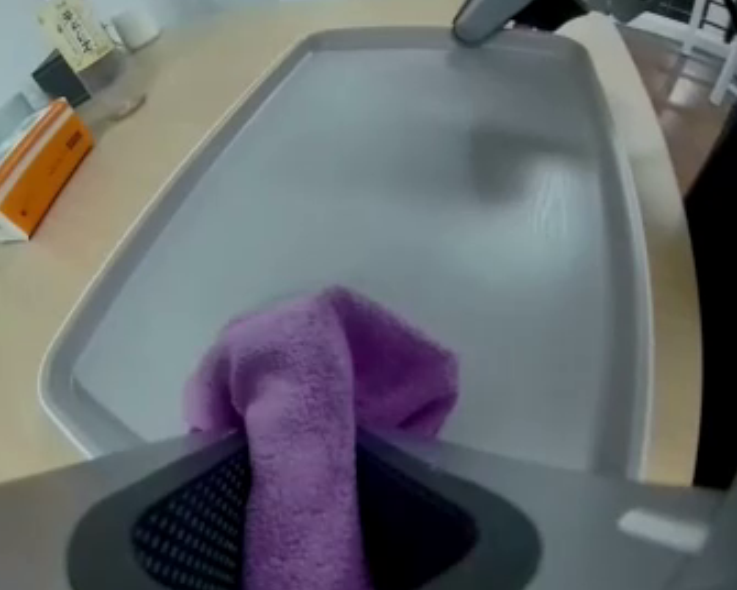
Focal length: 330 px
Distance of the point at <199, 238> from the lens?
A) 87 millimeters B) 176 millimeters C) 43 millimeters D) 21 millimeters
B)

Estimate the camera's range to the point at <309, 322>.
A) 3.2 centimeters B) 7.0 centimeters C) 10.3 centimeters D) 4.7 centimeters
C)

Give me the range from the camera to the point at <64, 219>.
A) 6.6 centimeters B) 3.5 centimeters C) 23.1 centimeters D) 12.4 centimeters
C)

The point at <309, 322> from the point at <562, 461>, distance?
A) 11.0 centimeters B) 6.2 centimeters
A)

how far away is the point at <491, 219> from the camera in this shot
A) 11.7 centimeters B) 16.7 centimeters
B)

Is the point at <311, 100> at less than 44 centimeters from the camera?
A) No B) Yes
B)

